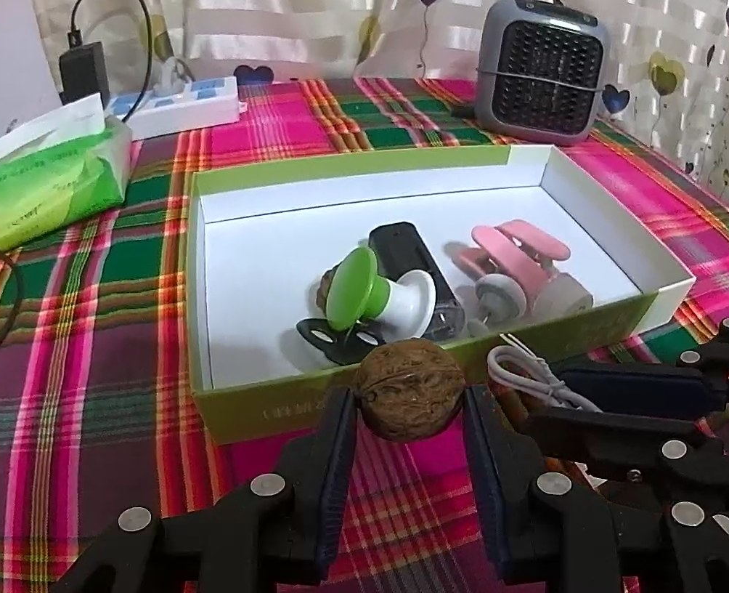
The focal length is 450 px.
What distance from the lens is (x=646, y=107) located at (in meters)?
0.573

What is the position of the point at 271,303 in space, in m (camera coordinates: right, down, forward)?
(-0.044, 0.003, 0.211)

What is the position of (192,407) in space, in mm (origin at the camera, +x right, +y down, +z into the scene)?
(-70, 45, 169)

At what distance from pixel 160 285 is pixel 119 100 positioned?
0.283 metres

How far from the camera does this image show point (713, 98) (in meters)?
0.614

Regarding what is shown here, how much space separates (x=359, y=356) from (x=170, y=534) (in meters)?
0.101

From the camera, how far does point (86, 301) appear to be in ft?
0.680

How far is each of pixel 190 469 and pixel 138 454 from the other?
0.024m

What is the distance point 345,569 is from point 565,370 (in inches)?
3.89

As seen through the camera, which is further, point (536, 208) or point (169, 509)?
point (536, 208)

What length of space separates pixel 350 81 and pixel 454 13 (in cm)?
15.2

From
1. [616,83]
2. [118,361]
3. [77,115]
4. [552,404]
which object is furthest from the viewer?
[616,83]

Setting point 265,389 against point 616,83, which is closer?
point 265,389

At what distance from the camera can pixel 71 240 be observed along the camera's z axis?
0.244 m

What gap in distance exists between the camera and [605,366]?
131 millimetres

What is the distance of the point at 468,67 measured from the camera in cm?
51.1

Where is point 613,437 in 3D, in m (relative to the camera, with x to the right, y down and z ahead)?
(0.069, 0.040, 0.106)

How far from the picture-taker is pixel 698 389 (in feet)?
0.349

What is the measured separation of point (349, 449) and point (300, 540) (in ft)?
0.106

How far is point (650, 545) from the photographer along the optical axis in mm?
58

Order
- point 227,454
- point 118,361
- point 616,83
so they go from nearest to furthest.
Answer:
1. point 227,454
2. point 118,361
3. point 616,83

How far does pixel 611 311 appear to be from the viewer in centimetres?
17.5

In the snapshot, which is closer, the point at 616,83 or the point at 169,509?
the point at 169,509
